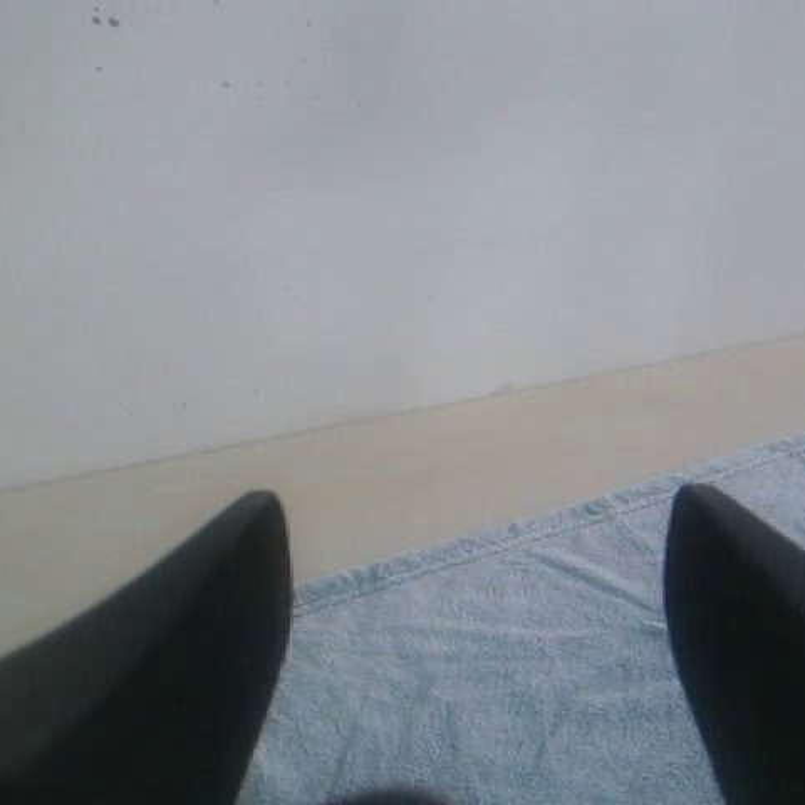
The towel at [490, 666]: how far in front of the fingers, along the direction the hand points, in cm?
=> 29.2cm
How far do you have to raise or lower the gripper, in its own frame, to point straight at the towel, in cm?
=> Down 26.5cm
